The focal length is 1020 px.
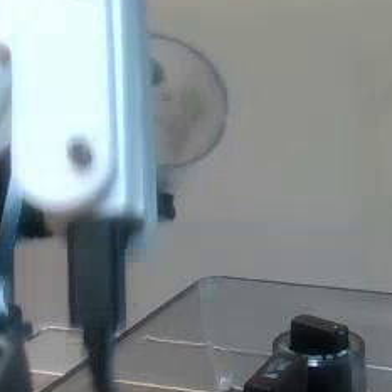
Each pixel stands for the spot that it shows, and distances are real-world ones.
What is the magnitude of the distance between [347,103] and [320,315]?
2.427ft

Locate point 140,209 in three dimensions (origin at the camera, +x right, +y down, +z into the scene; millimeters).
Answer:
(-13, 3, 245)

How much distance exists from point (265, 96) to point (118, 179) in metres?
0.93

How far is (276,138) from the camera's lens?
116.3 centimetres

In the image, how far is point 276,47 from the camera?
3.726 ft

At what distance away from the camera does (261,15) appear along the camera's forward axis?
113.4cm

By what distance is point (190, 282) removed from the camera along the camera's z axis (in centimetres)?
126.4

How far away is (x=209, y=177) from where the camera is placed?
121.5 centimetres

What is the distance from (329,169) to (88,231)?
921mm

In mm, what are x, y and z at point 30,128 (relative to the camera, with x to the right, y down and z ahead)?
(-37, -16, 243)

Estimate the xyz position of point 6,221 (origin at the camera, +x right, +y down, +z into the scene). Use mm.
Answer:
(-52, 7, 293)

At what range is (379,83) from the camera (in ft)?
3.59

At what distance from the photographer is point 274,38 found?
44.62 inches

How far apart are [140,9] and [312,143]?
0.89m

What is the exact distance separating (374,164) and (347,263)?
0.12 metres

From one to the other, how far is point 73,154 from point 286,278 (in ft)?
3.22

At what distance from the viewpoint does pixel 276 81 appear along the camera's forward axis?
3.759 feet

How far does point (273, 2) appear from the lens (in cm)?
112.4
